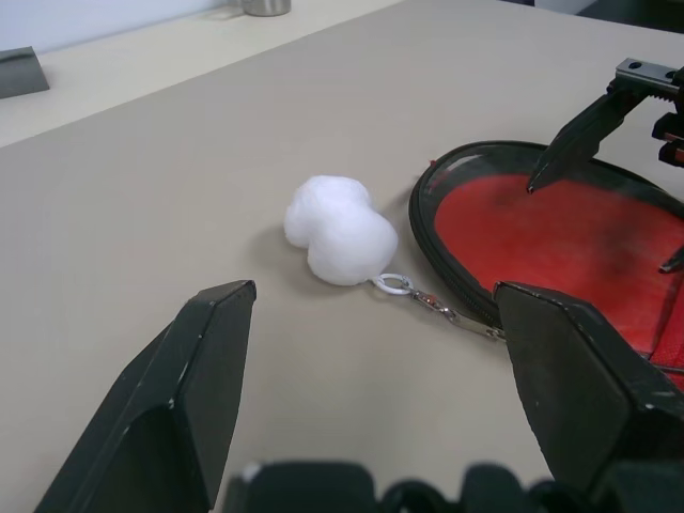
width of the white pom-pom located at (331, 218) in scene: 1.7 inches
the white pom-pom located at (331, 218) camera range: 8.4 inches
